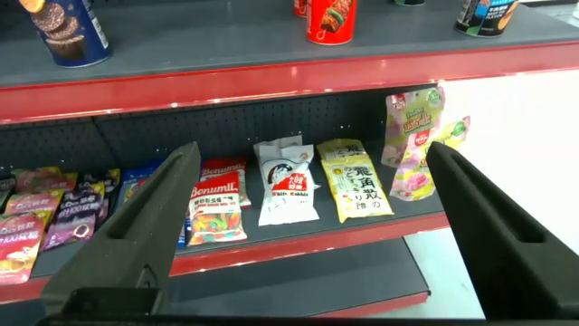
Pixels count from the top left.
- In terms of distance from the camera, does the white packet at <289, 181> exceed the surface at <327, 43>? Return JSON.
- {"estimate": true}
- Give me the range from the camera to the surface at <135, 166>. [centimeters] Return JSON.
- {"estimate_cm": 84.9}
- Calculate the distance from the surface at <135, 166> to the white packet at <289, 181>. [centimeters] Return JSON.
- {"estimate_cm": 45.6}
- What distance separates the surface at <431, 34> from the camera? [centimeters] Return JSON.
- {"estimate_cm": 42.9}
- From the camera, how far is the surface at <400, 155>? [centimeters] Return JSON.
- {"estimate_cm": 82.5}
